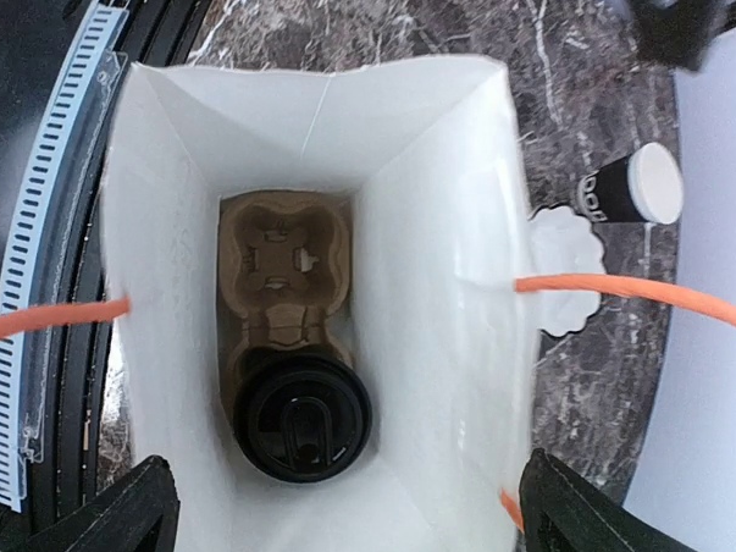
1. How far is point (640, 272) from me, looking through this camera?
Point (640, 272) sits about 499 mm away.
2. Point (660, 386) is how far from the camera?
Somewhere near 534 mm.
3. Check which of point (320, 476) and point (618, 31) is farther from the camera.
Probably point (618, 31).
